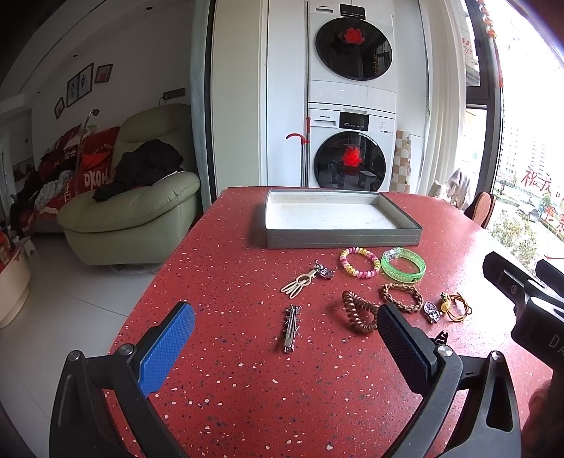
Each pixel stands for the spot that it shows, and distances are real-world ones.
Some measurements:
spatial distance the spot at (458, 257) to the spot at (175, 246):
1131 mm
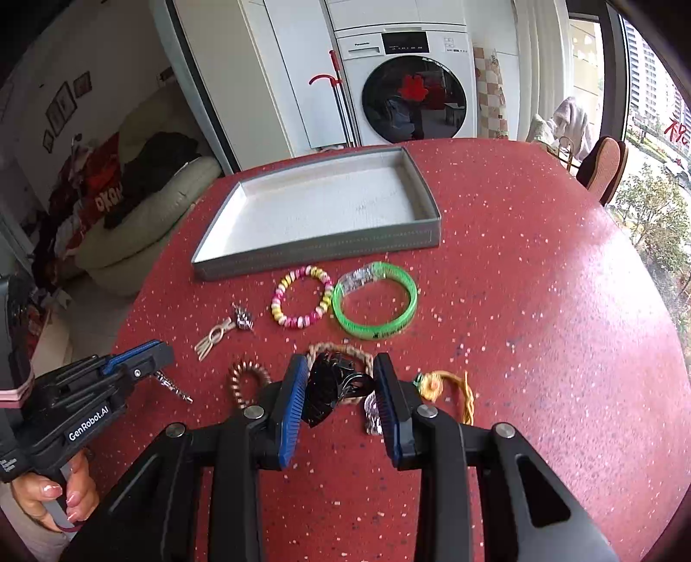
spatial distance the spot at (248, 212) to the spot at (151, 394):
307 mm
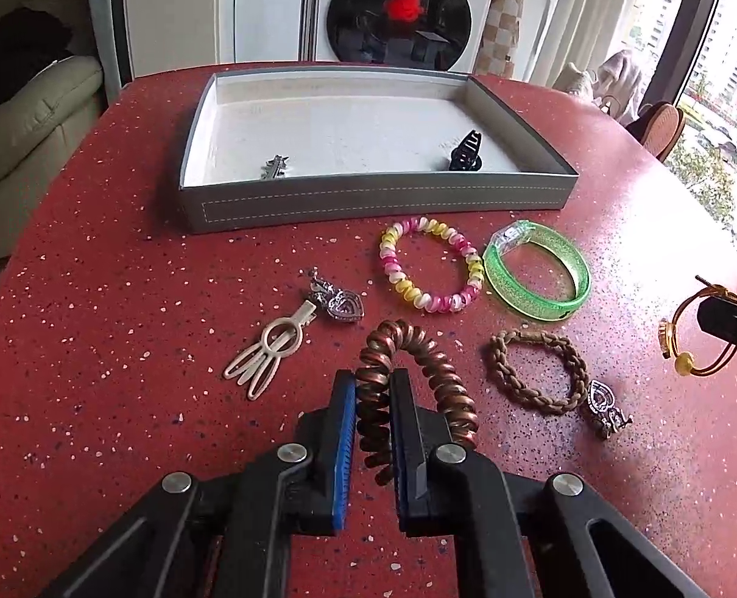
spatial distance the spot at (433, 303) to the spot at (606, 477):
136 mm
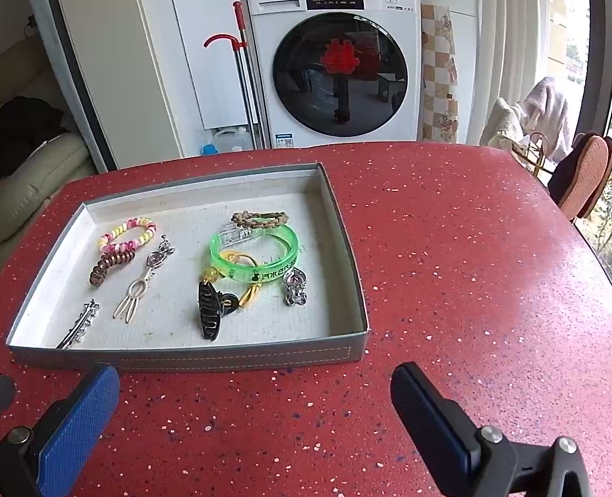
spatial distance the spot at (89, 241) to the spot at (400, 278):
341 mm
